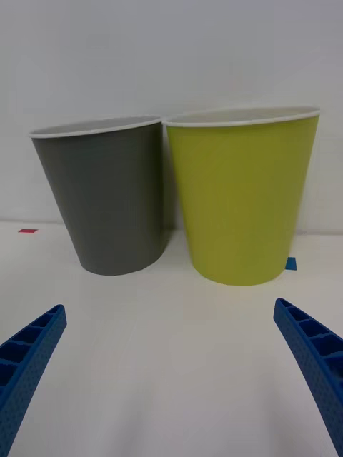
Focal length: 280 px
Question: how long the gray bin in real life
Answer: roughly 11.2 inches

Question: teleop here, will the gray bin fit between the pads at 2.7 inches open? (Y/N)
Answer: N

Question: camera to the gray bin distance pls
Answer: roughly 15.4 inches

